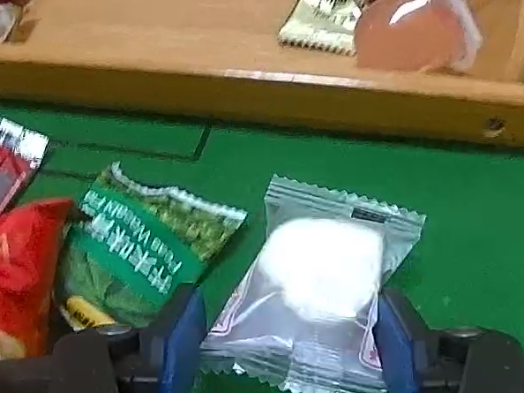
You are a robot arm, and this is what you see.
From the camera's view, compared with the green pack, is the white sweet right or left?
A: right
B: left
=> A: right
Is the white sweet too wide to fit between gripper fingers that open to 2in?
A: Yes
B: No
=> B: No
